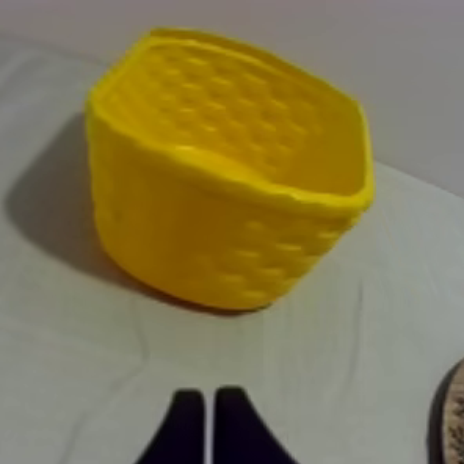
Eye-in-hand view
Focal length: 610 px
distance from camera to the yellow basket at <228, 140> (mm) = 553
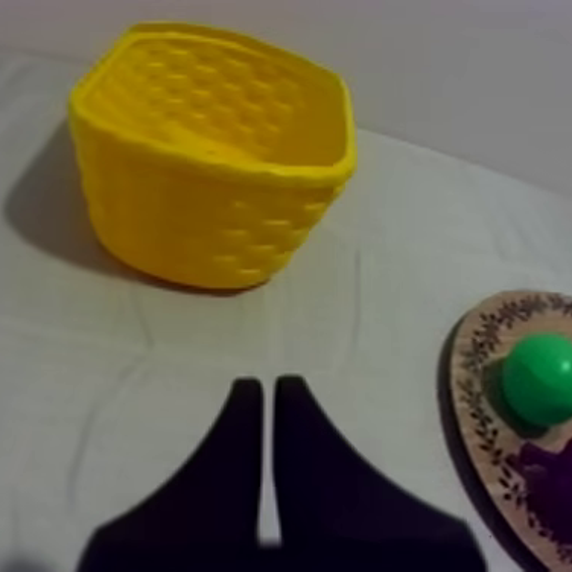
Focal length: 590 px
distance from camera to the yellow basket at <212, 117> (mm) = 543
